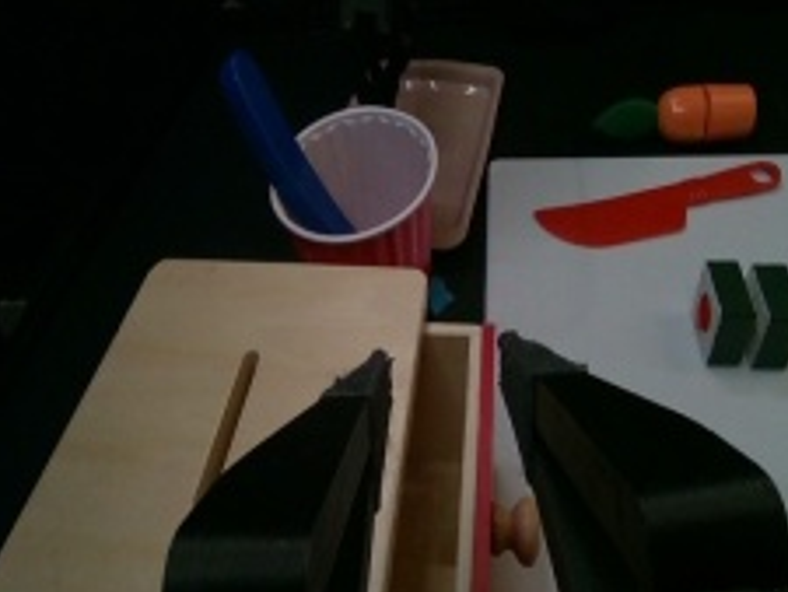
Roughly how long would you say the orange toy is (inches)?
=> 3 inches
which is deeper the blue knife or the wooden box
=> The blue knife
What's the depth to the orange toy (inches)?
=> 17 inches
